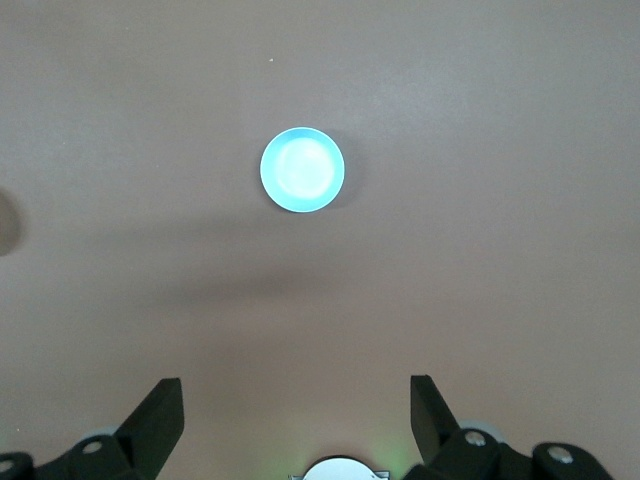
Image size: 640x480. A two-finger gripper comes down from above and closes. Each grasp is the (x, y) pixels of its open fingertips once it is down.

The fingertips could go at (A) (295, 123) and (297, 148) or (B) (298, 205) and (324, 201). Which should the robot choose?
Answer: A

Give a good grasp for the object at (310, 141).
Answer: [[306, 115], [310, 157]]

